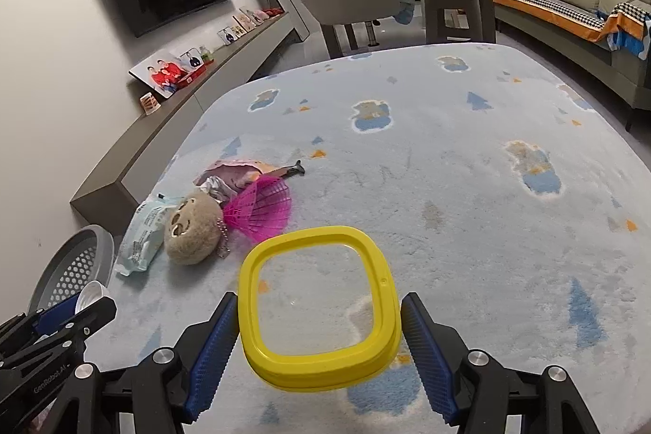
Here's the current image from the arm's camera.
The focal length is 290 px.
Which side of the plush toy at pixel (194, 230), right or left as the camera sees it, would you poke so that it slides farther from the yellow lid?
right

If the arm picks up the yellow lid and sets it down on the plush toy, is its sideways motion in the image rightward?
no

